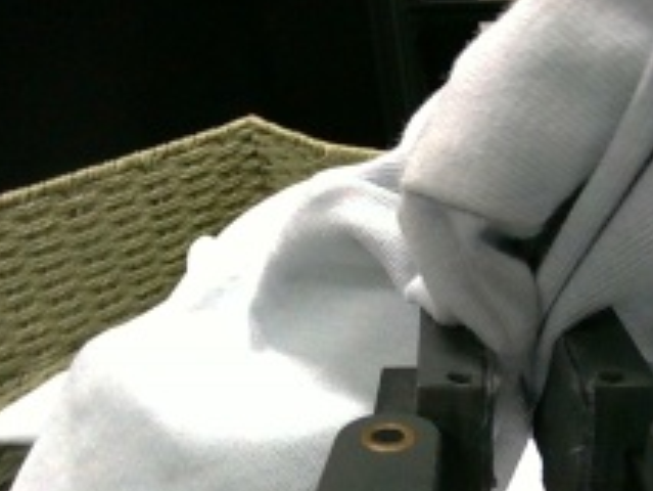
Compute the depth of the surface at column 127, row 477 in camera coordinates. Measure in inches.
4.9
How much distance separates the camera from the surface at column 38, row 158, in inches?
42.1
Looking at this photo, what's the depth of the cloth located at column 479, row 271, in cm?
8.8
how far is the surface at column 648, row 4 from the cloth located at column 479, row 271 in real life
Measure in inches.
1.5
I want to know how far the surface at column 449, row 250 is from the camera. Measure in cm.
8.8
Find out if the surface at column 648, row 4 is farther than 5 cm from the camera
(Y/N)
Y
